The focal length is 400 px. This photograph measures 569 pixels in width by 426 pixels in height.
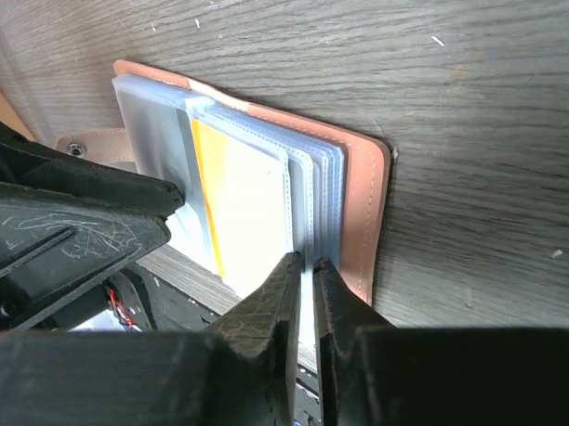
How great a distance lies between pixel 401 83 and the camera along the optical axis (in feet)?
0.342

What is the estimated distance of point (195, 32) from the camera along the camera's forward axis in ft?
0.522

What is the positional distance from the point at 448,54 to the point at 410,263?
0.214 ft

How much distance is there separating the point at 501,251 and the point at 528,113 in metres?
0.037

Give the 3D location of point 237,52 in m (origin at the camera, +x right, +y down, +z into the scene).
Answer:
(-0.017, -0.058, 0.146)

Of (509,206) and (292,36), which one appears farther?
(292,36)

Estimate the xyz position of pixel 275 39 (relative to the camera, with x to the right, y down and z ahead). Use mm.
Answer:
(-3, -56, 130)

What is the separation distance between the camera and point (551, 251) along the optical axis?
9.3 cm

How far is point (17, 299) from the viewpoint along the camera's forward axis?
17.5 centimetres

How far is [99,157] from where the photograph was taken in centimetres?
25.0

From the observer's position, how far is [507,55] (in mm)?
83

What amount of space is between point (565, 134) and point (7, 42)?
16.23 inches

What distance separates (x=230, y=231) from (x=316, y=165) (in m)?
0.070

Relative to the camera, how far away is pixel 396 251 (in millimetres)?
131

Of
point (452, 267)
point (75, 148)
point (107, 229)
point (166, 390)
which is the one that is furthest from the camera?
point (75, 148)

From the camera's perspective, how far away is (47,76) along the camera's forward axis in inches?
12.40

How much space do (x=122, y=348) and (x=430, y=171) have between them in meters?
0.095

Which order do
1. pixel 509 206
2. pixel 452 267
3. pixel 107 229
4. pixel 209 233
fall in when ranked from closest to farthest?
pixel 509 206
pixel 452 267
pixel 107 229
pixel 209 233

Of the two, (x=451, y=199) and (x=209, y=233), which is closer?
(x=451, y=199)

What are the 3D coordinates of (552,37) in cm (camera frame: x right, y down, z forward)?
(5.3, -3.5, 7.6)

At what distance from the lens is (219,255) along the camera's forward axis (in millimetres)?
198

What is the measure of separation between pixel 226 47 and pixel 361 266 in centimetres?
9.4
